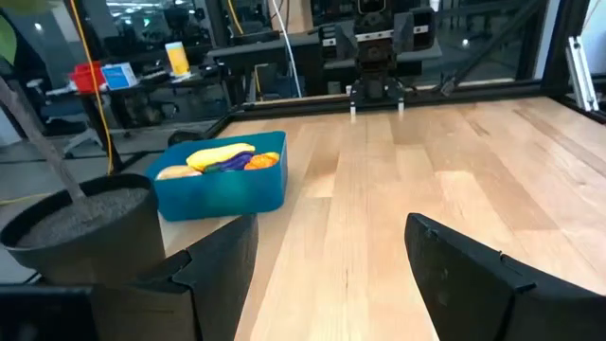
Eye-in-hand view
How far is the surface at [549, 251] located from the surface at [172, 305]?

0.3 metres

